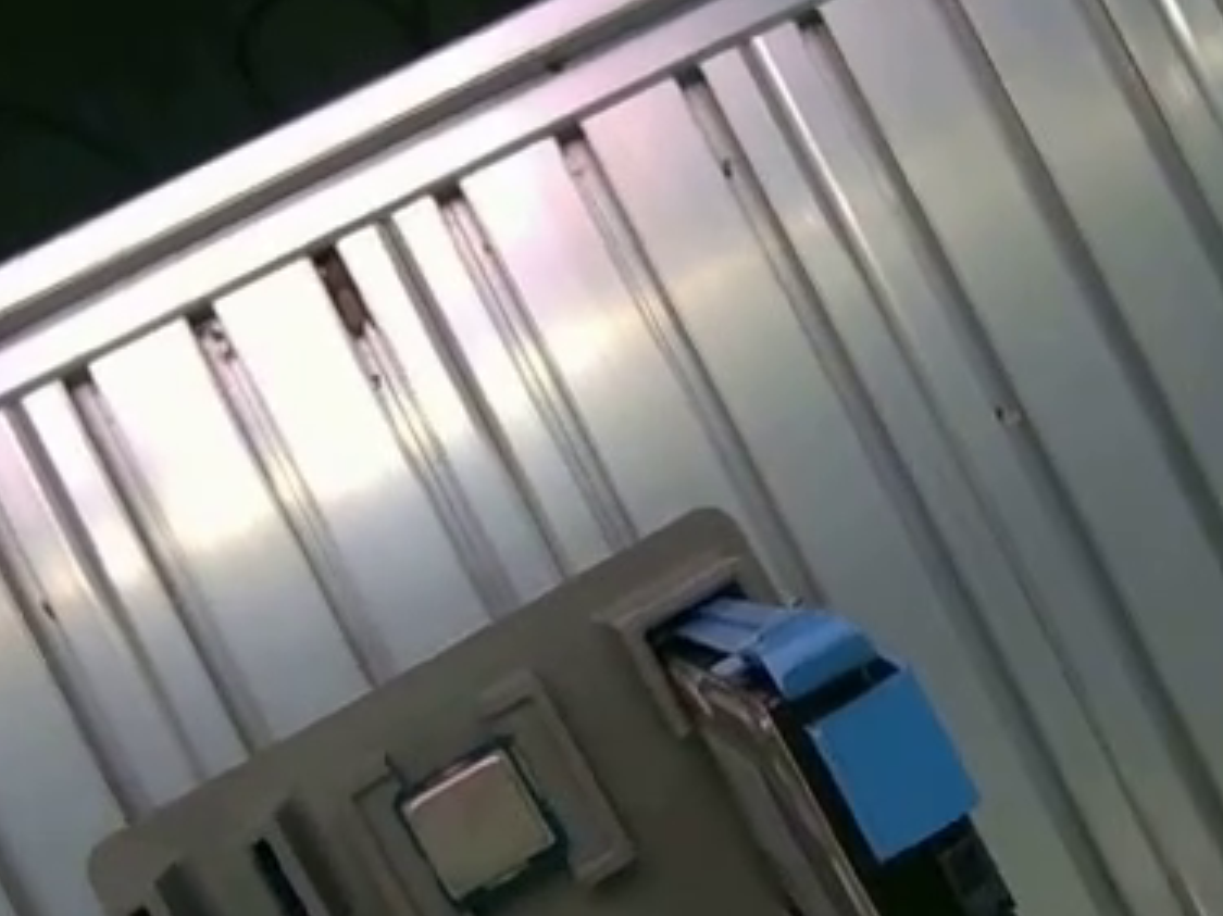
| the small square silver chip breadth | 3.4 cm |
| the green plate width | green plate not visible |
